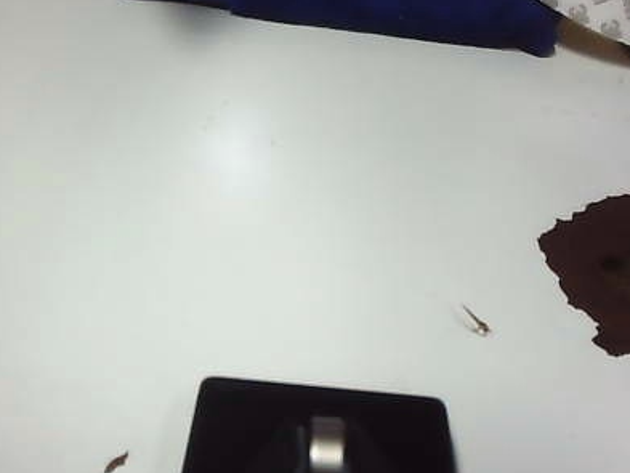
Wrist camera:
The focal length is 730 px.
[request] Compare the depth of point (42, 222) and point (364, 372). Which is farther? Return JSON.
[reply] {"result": "point (42, 222)"}
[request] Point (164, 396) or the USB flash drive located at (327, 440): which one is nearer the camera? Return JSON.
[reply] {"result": "USB flash drive located at (327, 440)"}
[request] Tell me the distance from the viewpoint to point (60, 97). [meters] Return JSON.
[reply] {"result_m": 0.211}
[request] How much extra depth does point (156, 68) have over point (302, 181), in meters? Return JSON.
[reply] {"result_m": 0.038}
